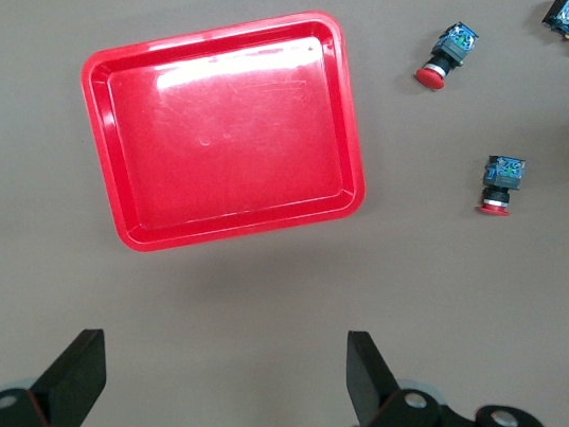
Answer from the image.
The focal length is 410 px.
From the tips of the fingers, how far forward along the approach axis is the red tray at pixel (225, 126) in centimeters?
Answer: Roughly 39.1cm.
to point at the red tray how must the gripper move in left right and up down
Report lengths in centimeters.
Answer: Left: 2.8cm, up: 10.5cm.
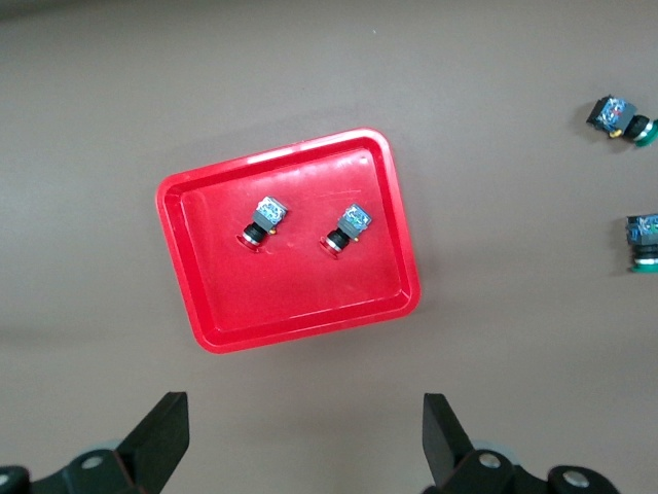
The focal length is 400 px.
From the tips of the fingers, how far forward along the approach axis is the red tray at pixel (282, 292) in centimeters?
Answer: Roughly 42.0cm.
